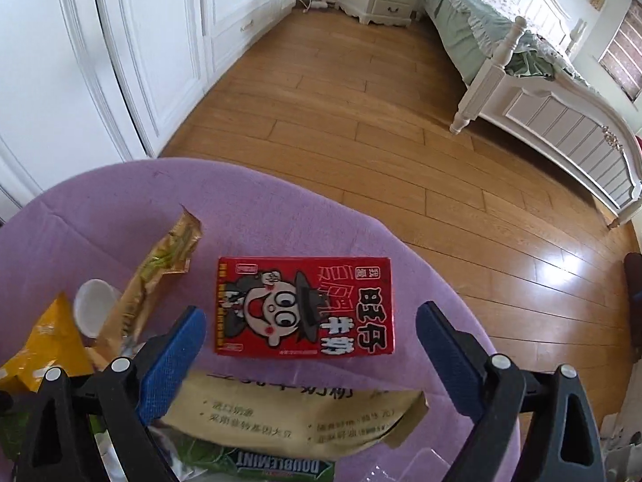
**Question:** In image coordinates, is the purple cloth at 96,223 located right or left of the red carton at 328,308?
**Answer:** Left.

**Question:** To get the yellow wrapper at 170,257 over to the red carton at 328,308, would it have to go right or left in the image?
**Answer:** Right.

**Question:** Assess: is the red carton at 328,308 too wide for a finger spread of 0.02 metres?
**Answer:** Yes.

